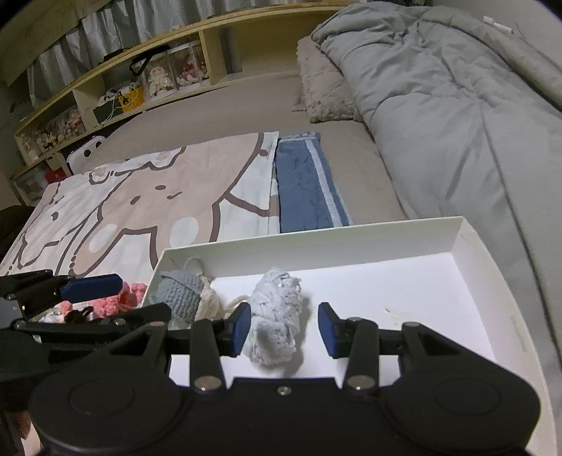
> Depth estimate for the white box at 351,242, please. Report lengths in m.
~0.244 m.
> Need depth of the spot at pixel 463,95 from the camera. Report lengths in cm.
~31.1 cm.
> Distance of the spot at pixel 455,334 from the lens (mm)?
~191 mm.
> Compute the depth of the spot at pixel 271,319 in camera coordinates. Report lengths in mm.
~188 mm.
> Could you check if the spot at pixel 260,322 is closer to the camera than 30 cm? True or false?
True.
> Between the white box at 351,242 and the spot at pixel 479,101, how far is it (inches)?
~12.8 in.
